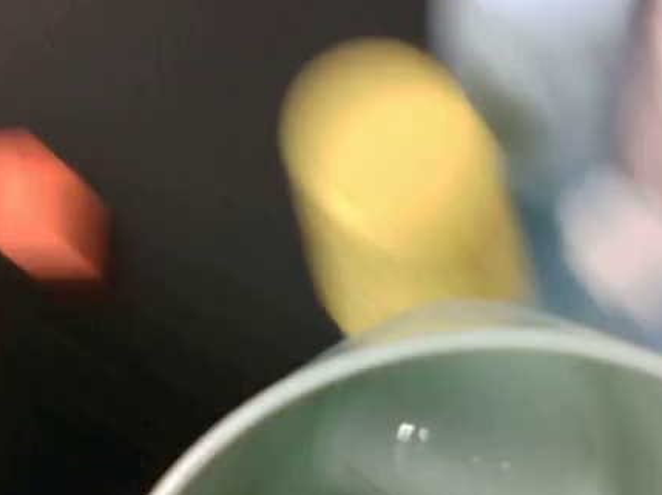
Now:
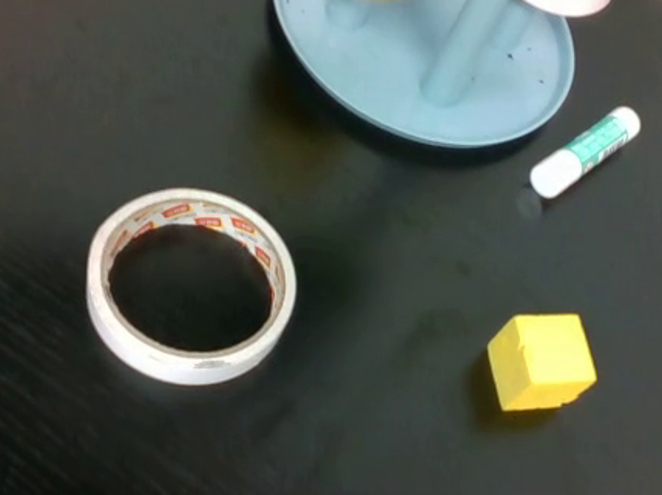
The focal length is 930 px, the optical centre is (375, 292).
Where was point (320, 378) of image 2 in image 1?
out of view
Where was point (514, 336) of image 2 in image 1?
out of view
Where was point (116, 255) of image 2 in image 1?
out of view
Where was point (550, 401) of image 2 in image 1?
out of view
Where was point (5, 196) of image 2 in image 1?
out of view
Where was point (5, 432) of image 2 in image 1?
out of view
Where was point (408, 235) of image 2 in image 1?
out of view
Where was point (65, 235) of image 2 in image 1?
out of view
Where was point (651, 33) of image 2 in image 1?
out of view
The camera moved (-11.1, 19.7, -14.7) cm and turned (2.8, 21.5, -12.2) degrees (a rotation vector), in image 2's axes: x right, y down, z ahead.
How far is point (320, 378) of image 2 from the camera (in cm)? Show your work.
Match in image 1: out of view, so can't triangulate
Estimated depth ≈ 45.1 cm
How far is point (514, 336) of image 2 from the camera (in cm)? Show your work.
Match in image 1: out of view, so can't triangulate
Estimated depth ≈ 46.0 cm
